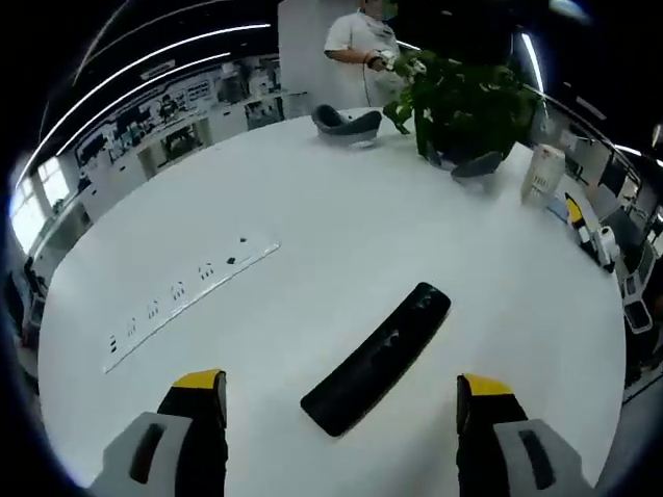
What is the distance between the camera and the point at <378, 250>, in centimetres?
24.2 cm
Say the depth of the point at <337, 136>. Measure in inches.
17.8 in
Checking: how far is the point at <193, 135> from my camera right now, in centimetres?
235.6 cm
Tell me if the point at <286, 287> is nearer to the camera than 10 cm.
No
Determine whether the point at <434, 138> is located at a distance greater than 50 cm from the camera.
No
